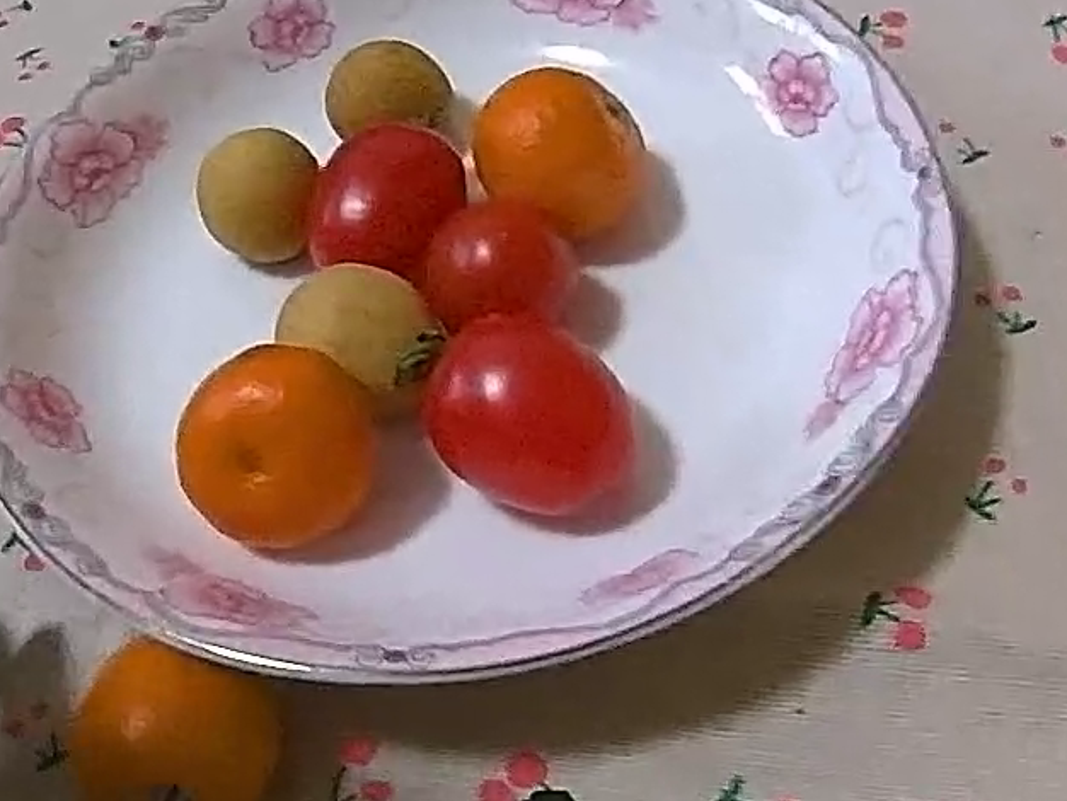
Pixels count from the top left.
Question: To fill a windowsill from end to end, which would you need a greater number of, the tomato seen at [522, 404] or the white floral plate seen at [767, 312]?
Answer: The tomato

Question: Would the white floral plate seen at [767, 312] overhang the gripper more than the tomato seen at [522, 404] does?
Answer: Yes

